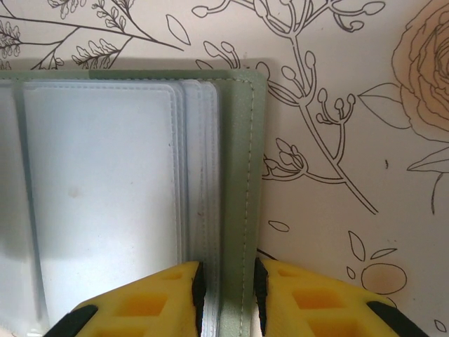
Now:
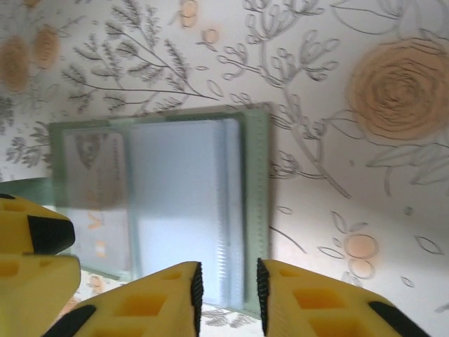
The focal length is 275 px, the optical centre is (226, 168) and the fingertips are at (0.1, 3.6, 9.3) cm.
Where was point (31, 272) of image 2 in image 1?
out of view
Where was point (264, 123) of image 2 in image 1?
[260, 93]
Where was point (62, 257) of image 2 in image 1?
out of view
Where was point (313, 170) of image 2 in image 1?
[327, 171]
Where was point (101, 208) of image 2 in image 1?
out of view
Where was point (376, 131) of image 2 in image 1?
[429, 119]
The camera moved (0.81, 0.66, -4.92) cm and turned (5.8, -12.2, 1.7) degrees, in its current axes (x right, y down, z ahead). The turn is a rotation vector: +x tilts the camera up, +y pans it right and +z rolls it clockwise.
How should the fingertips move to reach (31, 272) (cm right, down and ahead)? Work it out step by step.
Same point in image 1: out of view, so can't triangulate
Depth ≈ 10.1 cm
Right of the camera ≈ -7.3 cm
Down from the camera ≈ 3.9 cm
Offset = (right, down, depth) - fingertips = (-7.3, 3.9, 10.1) - (0.1, 3.6, 9.3) = (-7.4, 0.3, 0.8) cm
Between the fingers? no
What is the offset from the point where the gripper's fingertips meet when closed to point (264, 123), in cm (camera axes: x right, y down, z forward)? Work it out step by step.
Same point in image 1: (260, 93)
Lens distortion: small
Without the rotation = (260, 93) rotated by (-5.8, 12.2, -1.7) degrees = (319, 117)
Parallax in x = 319 - 264 = 55 px
Pixels from centre = 319 - 226 = 93 px
Depth = (focal length * move right - pixels from centre * move ahead) / parallax = (275 * 0.81 - 93 * (-4.92)) / 55 = (222.75 - (-457.56)) / 55 = 680.31 / 55 = 12.4 cm
Right of the camera = (x - centre x) * depth / focal length = (264 - 226) * 12.4 / 275 = 1.7 cm
Down from the camera = (y - centre y) * depth / focal length = (123 - 168) * 12.4 / 275 = -2.0 cm
Offset = (right, down, depth) - fingertips = (1.7, -2.0, 12.4) - (0.1, 3.6, 9.3) = (1.6, -5.6, 3.1) cm
Between the fingers? no
